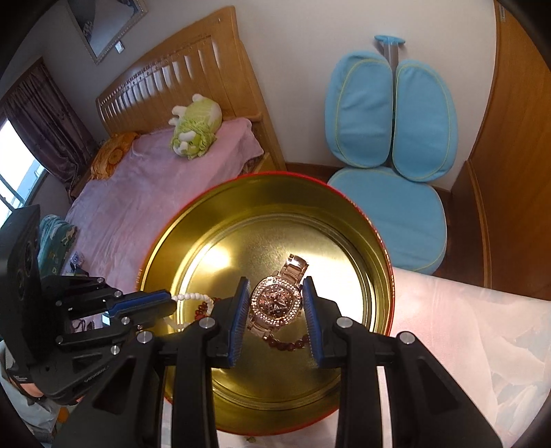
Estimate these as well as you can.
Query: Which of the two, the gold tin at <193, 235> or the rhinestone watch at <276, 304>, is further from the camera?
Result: the gold tin
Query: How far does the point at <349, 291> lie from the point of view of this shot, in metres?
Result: 0.218 metres
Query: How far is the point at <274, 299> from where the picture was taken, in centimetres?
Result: 12.2 centimetres
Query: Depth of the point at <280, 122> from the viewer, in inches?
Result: 40.5 inches
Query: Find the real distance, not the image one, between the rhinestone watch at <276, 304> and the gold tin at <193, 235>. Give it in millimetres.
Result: 194 millimetres
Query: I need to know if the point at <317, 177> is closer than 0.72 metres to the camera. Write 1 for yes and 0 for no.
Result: 0
